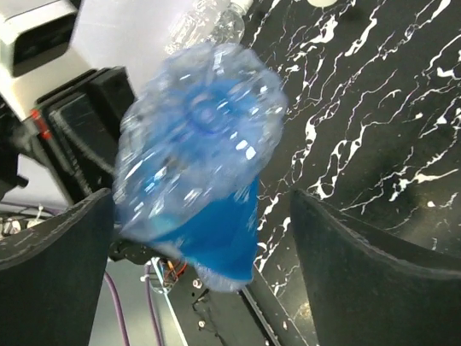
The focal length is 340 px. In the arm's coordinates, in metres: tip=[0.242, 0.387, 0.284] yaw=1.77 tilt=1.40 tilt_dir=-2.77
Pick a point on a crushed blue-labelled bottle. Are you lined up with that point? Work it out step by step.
Crushed blue-labelled bottle: pixel (201, 134)
Where the gripper would land if lowered vertically: (203, 199)
Gap right in the image ≈ 0.019 m
Gap up in the image ≈ 0.018 m
Image right, in the arm's axes = (cos(yaw), sin(yaw)) = (cos(1.77), sin(1.77)) = (-0.198, 0.980)
Image up, in the arm's axes = (-sin(yaw), cos(yaw)) = (-0.980, -0.198)
Move = gap right · image right + gap up · image up = 0.019 · (-0.198, 0.980) + 0.018 · (-0.980, -0.198) = (-0.021, 0.015) m
Target = tip + move = (0.242, 0.387) + (-0.021, 0.015) = (0.221, 0.402) m
Distance to move = √((-0.021)² + 0.015²) = 0.026 m
Lined up (within 0.02 m)? 0.026 ≥ 0.02, so no
